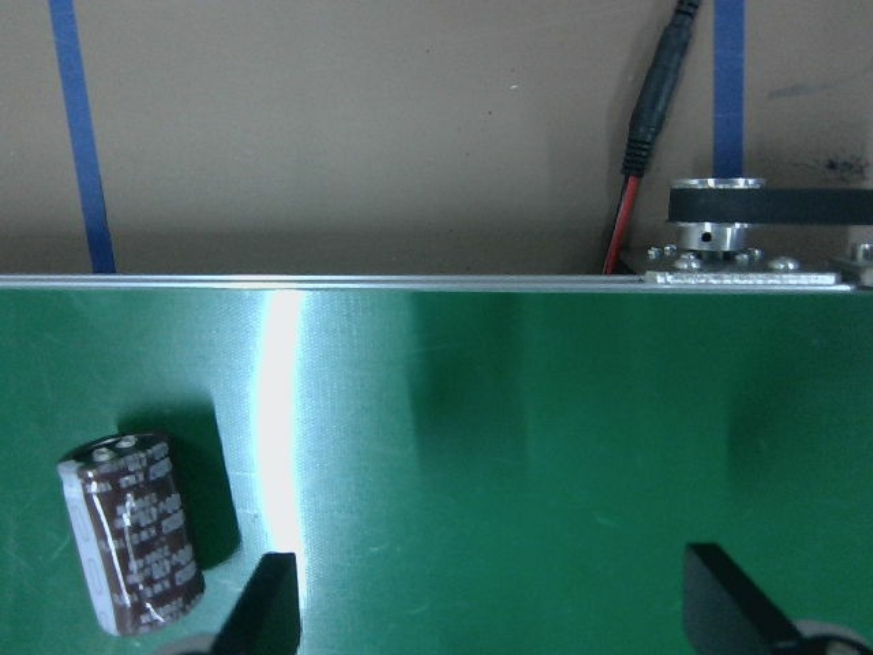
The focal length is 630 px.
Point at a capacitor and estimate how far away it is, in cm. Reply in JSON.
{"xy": [143, 579], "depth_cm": 18.3}
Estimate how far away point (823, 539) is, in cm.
17.2
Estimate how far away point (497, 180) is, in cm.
22.9
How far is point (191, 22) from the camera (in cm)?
23.2
